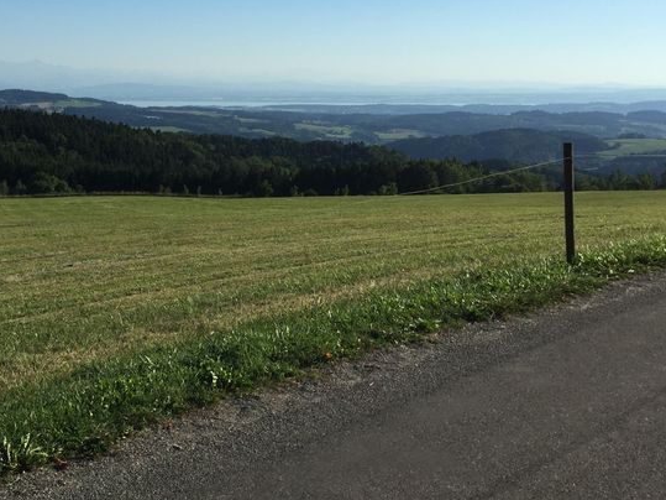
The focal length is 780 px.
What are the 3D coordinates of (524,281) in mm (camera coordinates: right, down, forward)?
(2327, 376, 10079)

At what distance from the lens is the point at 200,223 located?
118 ft

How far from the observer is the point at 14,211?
149 feet

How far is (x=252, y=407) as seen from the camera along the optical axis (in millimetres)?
6094

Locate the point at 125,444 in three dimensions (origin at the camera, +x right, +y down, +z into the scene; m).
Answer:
(-1.44, 1.35, 5.36)

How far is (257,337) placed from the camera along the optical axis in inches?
310

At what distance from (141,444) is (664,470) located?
3324 mm

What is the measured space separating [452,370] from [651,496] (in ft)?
7.81

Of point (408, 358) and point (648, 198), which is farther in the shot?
point (648, 198)

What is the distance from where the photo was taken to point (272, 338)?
7.73 metres

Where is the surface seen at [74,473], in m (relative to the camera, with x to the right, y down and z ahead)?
(-1.65, 1.43, 4.93)

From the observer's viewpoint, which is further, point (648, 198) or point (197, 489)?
point (648, 198)

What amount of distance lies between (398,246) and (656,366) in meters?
14.8

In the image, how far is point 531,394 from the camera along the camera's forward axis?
6.48 meters

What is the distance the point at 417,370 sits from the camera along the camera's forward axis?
706 cm

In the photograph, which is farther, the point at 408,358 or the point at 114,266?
the point at 114,266

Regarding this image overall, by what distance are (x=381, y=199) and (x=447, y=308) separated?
3829 cm

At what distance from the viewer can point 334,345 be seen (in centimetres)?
747

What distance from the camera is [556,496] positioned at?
480cm

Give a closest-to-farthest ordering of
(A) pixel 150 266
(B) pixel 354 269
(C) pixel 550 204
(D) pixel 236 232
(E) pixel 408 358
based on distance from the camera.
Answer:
1. (E) pixel 408 358
2. (B) pixel 354 269
3. (A) pixel 150 266
4. (D) pixel 236 232
5. (C) pixel 550 204

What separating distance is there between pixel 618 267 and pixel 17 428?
26.9ft

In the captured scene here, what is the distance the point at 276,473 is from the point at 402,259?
13225mm

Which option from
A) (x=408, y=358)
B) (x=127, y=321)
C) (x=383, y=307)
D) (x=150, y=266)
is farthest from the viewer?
(x=150, y=266)
